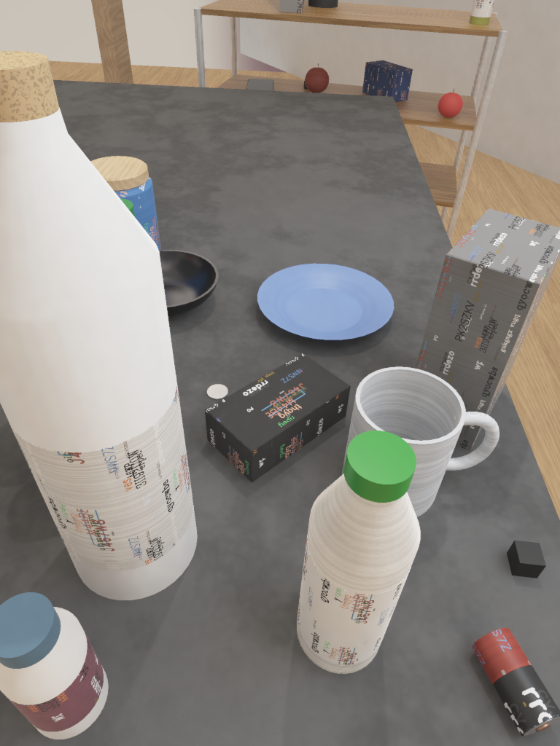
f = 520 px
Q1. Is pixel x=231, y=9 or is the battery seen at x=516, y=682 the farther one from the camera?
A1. pixel x=231, y=9

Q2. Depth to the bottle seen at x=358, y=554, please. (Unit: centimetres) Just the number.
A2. 24.0

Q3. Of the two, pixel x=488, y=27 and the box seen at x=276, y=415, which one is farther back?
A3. pixel x=488, y=27

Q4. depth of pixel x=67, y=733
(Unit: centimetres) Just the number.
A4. 29.0

